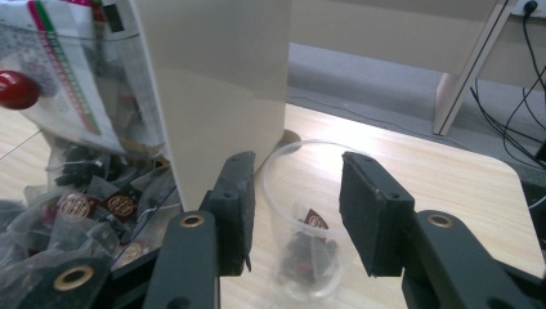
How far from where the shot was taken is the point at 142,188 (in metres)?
0.186

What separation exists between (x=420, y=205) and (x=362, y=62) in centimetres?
210.2

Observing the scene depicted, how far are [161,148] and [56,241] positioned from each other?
0.084 m

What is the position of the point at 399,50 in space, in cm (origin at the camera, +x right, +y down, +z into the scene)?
(58.9, -47.9, 128.8)

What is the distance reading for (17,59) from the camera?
12.2 cm

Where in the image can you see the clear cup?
(308,218)

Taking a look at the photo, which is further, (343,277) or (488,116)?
(488,116)

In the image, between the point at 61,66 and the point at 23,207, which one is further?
the point at 23,207

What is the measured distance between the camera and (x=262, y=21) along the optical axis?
183 mm

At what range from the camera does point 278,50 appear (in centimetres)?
22.4

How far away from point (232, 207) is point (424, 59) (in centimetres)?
145.7

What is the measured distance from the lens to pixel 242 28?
0.537 ft

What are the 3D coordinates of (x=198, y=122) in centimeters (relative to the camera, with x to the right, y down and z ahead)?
(-4.0, -1.7, 15.2)

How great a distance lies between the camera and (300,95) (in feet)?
5.634

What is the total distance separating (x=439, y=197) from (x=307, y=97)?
4.901ft

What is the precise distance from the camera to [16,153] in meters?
0.301

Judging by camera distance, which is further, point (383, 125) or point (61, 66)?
point (383, 125)

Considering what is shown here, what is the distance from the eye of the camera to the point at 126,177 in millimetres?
191
